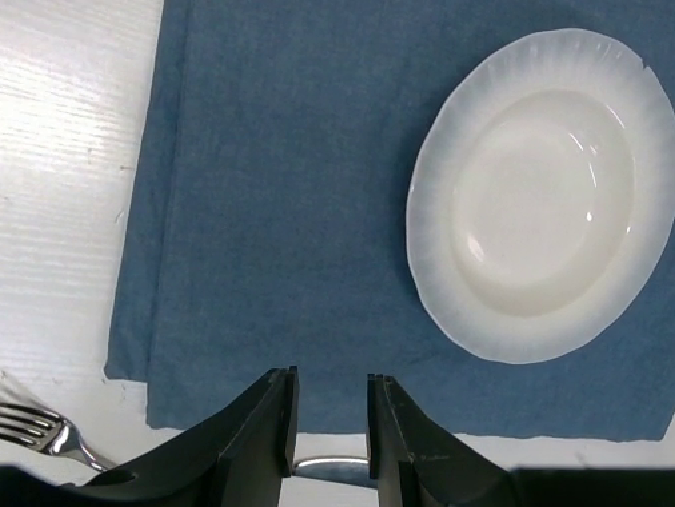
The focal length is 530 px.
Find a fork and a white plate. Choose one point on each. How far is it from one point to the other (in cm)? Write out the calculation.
Fork: pixel (39, 430), depth ≈ 30.6 cm
White plate: pixel (546, 180), depth ≈ 36.0 cm
Difference across the image ≈ 35.7 cm
Depth difference = 36.0 - 30.6 = 5.4 cm
Distance = √(difference across the image² + depth difference²) = √(35.7² + 5.4²) = 36.1 cm
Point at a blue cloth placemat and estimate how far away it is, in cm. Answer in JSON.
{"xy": [312, 99], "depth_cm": 29.5}
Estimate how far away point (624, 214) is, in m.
0.369
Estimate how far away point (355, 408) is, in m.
0.372
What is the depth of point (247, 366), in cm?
33.4
